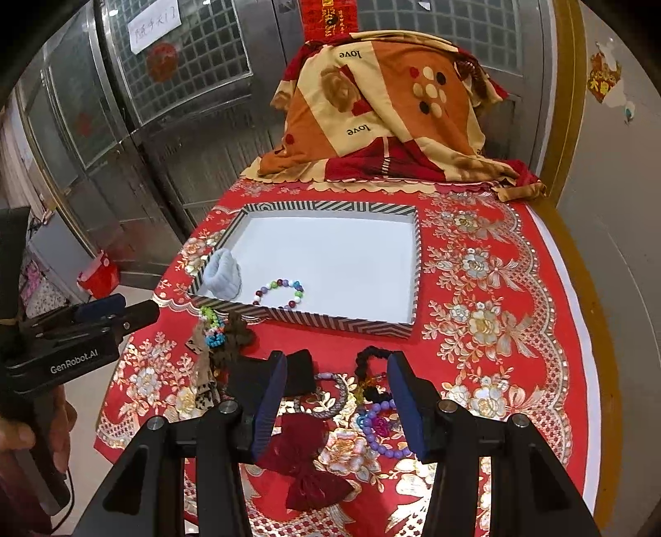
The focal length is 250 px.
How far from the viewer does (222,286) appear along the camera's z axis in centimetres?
34.6

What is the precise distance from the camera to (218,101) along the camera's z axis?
0.65 meters

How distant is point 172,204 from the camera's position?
1109mm

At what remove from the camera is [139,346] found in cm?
34.2

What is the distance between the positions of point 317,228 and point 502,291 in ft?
1.07

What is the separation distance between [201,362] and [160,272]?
1817 mm

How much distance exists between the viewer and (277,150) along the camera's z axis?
646 millimetres

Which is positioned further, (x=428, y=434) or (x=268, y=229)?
(x=268, y=229)

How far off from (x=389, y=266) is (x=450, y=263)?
0.10m

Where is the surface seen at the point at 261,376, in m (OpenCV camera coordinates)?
(-0.029, 0.034, 0.097)

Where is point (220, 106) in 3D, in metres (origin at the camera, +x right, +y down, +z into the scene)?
(-0.405, -0.673, 0.671)

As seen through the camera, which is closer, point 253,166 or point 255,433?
point 255,433

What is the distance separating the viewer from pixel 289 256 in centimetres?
41.0

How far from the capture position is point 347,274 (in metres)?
0.37

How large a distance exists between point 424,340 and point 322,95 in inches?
24.15

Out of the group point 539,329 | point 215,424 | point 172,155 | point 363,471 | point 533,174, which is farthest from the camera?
point 172,155

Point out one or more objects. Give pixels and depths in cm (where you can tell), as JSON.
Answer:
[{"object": "purple bead bracelet", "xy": [378, 430]}, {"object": "black scrunchie", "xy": [370, 364], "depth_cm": 28.8}, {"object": "multicoloured bead bracelet", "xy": [280, 293]}, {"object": "striped-rim white tray", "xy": [417, 264], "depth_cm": 32.8}, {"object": "dark red bow", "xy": [306, 463], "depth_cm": 21.3}, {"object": "black pouch", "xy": [300, 372], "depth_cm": 26.1}]

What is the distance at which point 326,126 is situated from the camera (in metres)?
0.55
